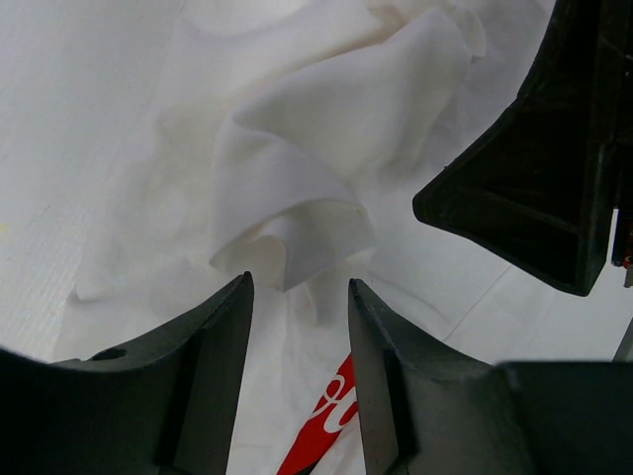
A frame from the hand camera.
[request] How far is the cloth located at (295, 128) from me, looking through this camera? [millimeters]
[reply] Approx. 168 millimetres
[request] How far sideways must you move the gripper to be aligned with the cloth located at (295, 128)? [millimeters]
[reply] Left: 4 millimetres
